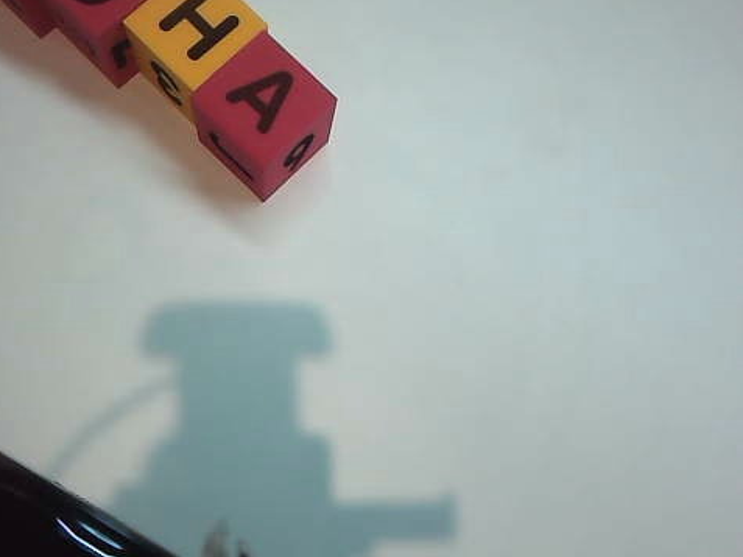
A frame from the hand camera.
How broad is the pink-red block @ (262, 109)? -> About 6.5 cm
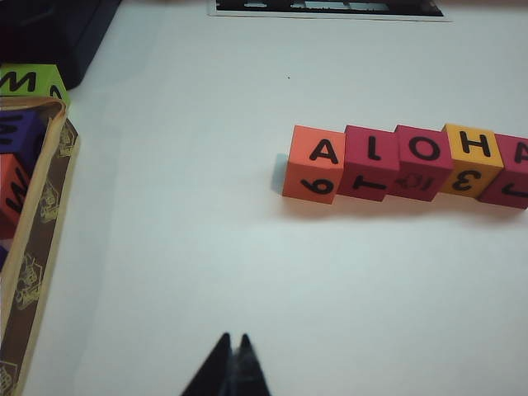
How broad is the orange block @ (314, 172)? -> About 5.0 cm
